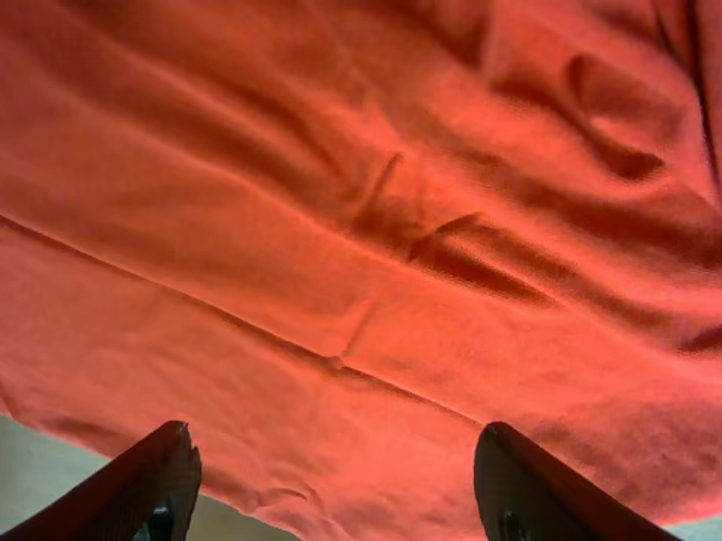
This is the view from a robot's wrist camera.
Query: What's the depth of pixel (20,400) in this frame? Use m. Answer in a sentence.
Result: In this image, the depth of pixel (20,400) is roughly 0.258 meters.
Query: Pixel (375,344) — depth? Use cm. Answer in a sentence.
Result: The depth of pixel (375,344) is 19.6 centimeters.
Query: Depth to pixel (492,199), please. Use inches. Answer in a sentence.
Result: From the viewpoint of this photo, pixel (492,199) is 6.3 inches away.
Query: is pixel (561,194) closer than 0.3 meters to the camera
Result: Yes
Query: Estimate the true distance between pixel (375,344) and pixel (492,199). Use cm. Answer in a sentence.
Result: The estimated distance from pixel (492,199) to pixel (375,344) is 7.4 centimeters.
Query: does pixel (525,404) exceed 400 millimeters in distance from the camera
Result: No
